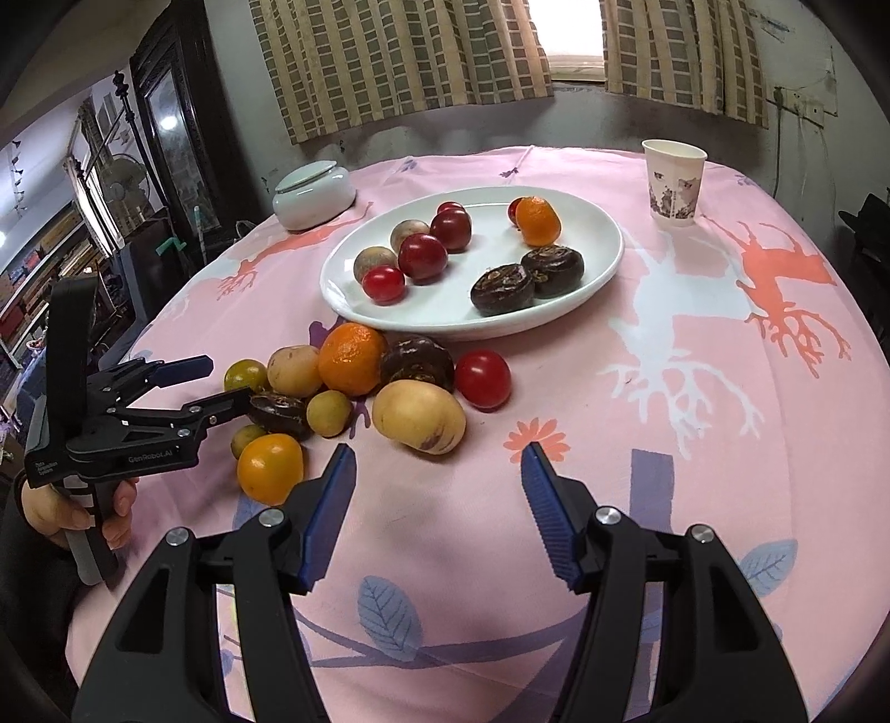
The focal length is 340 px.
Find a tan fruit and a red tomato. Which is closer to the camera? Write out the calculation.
Tan fruit: at (419, 417), depth ~ 15.1 cm
Red tomato: at (481, 380), depth ~ 17.9 cm
Depths: 15.1 < 17.9
Answer: tan fruit
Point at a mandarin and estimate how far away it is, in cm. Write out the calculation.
Pixel: (354, 358)
Edge pixels: (344, 394), (357, 323)
Size in pixels = sqrt((357 - 344)**2 + (394 - 323)**2) = 72 px
Actual size ~ 4.3 cm
Distance from the camera = focal length * actual size / size in pixels = 340 * 4.3 / 72 = 20.3 cm
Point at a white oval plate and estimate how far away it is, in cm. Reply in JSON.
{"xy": [445, 328], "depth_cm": 18.6}
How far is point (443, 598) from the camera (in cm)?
12.5
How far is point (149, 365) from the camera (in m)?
0.198
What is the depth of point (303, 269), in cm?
37.1
